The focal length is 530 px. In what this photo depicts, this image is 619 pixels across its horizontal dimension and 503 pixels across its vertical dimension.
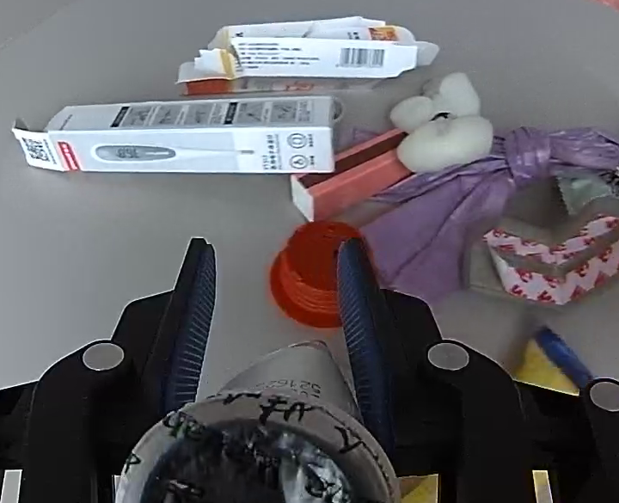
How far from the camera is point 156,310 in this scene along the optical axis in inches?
3.84

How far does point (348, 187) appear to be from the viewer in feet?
0.812

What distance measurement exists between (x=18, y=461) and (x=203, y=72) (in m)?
0.245

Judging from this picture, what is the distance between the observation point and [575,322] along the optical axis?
0.232m

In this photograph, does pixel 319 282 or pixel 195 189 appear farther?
pixel 195 189

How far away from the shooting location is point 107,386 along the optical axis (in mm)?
77

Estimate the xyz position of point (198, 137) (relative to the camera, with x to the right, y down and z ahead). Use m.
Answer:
(-0.051, -0.051, 0.235)

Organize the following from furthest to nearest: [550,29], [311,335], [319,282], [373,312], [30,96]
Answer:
[550,29] > [30,96] > [311,335] > [319,282] > [373,312]

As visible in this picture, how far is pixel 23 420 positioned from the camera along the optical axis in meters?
0.077

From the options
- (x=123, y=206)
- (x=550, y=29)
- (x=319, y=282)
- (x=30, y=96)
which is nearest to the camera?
(x=319, y=282)

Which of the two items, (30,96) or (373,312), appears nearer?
(373,312)

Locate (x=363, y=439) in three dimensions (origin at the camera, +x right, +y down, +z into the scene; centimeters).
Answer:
(0.7, 2.6, 7.0)

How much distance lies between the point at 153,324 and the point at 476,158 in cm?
18.4

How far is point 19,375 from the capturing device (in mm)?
197

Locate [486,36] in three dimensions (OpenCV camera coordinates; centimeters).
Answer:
(13.7, -15.8, 36.5)

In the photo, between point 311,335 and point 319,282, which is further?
point 311,335

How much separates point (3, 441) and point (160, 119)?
19.2cm

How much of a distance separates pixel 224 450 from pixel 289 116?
0.188 metres

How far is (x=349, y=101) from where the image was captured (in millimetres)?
310

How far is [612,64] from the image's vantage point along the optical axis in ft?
1.181

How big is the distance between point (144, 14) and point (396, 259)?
27.0 centimetres

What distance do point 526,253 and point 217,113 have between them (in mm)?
154

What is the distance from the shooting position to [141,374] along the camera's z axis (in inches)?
3.28
